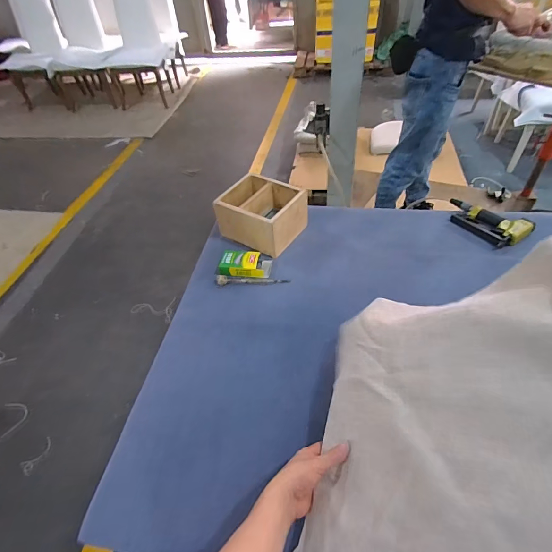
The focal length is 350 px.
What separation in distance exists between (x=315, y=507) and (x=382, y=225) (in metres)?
0.785

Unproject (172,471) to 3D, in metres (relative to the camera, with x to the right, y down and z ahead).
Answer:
(-0.201, 0.383, 0.671)

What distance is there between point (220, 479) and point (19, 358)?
1.720 meters

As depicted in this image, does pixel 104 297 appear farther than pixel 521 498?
Yes

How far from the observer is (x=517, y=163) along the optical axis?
7.758 feet

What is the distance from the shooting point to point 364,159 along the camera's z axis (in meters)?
2.659

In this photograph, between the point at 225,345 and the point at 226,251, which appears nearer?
the point at 225,345

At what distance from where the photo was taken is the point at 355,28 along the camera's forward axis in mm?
1191

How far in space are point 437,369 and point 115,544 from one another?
0.614m

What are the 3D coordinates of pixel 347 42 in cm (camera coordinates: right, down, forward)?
(25.2, -81.8, 122.8)

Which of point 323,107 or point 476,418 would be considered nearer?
point 476,418

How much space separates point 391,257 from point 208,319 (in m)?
0.534

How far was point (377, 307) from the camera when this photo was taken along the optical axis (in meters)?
0.692

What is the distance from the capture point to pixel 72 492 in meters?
1.499

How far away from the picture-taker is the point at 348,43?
122.9 cm

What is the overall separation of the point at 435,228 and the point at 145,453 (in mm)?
963

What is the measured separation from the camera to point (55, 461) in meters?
1.523

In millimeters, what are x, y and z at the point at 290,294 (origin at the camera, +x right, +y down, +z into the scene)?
(40, 52, 940)

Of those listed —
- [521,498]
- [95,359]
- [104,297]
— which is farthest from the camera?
[104,297]

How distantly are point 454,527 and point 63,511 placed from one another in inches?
66.45

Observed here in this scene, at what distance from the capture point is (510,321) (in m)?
0.423

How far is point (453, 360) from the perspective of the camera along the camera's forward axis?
466mm

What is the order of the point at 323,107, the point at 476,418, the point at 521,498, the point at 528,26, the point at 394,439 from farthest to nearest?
the point at 323,107 > the point at 528,26 > the point at 394,439 > the point at 476,418 > the point at 521,498
